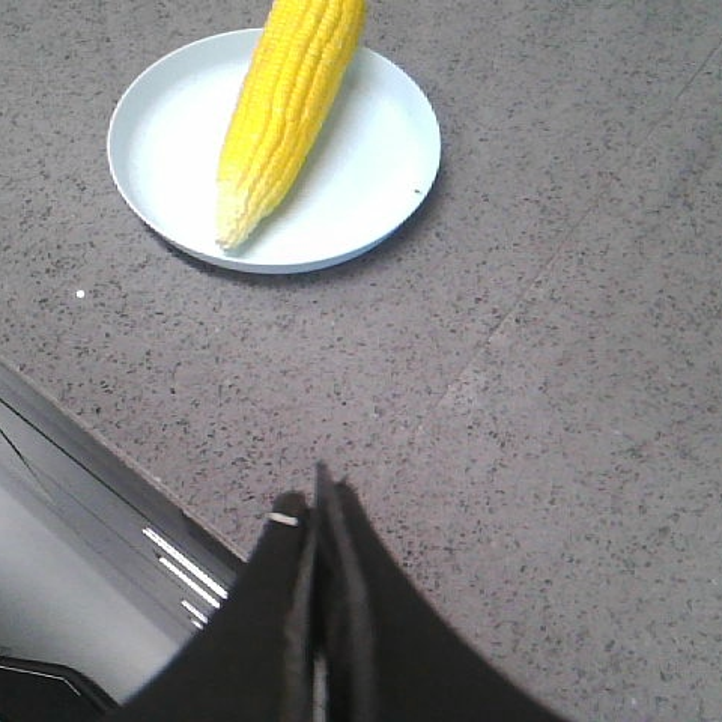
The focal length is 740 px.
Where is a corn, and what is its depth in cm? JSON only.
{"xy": [304, 51], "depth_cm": 39.5}
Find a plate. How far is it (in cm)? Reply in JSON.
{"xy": [367, 173], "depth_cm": 42.0}
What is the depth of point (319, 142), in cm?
43.4
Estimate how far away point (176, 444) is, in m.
0.335
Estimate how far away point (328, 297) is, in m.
0.380
